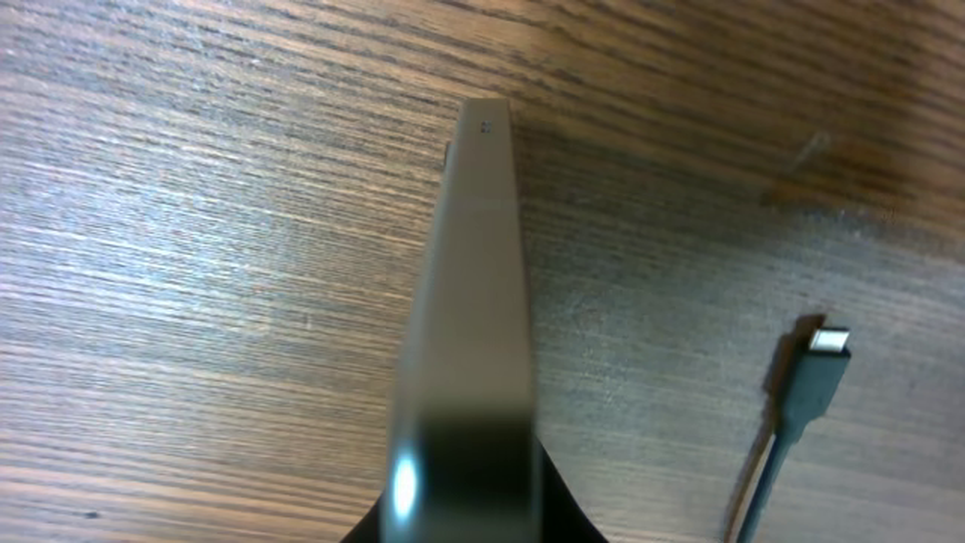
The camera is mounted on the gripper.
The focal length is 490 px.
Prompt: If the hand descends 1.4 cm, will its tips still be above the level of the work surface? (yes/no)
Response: yes

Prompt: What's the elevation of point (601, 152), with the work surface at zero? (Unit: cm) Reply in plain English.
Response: Point (601, 152) is 0.0 cm above the work surface.

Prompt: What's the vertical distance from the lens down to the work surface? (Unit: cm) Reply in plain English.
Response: The lens's height over the work surface is 9.4 cm.

